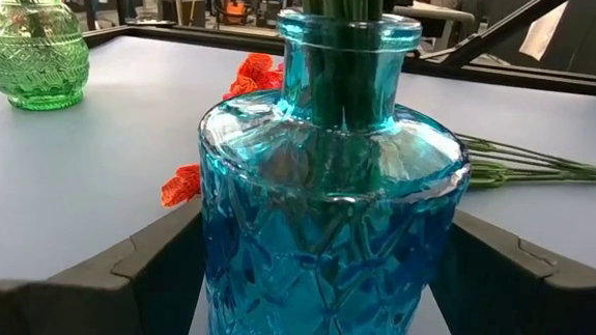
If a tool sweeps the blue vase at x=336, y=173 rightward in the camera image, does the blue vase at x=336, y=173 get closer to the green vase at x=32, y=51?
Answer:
no
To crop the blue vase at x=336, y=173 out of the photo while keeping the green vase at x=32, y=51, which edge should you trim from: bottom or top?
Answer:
bottom
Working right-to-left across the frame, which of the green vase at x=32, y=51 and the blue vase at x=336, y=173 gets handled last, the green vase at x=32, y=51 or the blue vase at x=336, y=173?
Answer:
the green vase
